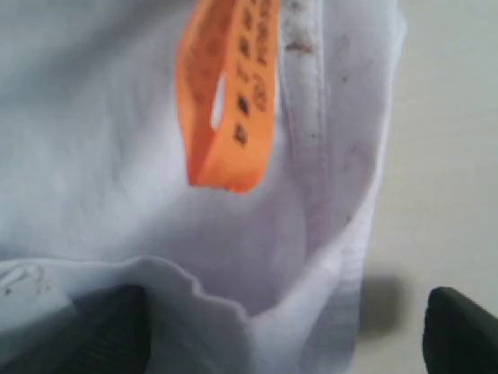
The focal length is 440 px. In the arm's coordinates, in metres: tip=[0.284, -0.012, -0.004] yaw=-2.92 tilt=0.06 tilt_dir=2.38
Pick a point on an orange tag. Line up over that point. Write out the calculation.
Orange tag: pixel (230, 35)
Where the gripper would land: (283, 313)
Error right in the image ≈ -0.011 m
Error up in the image ≈ 0.072 m
Image right, in the arm's axes = (cos(yaw), sin(yaw)) = (cos(-2.92), sin(-2.92)) = (-0.976, -0.220)
Image up, in the arm's axes = (-sin(yaw), cos(yaw)) = (0.220, -0.976)
Move = error right × image right + error up × image up = -0.011 × (-0.976, -0.220) + 0.072 × (0.220, -0.976) = (0.027, -0.068) m
Target = tip + move = (0.284, -0.012) + (0.027, -0.068) = (0.311, -0.080) m
Length of the move = √(0.027² + (-0.068)²) = 0.073 m
Lined up to begin with (within 0.02 m)? 0.073 ≥ 0.02, so no
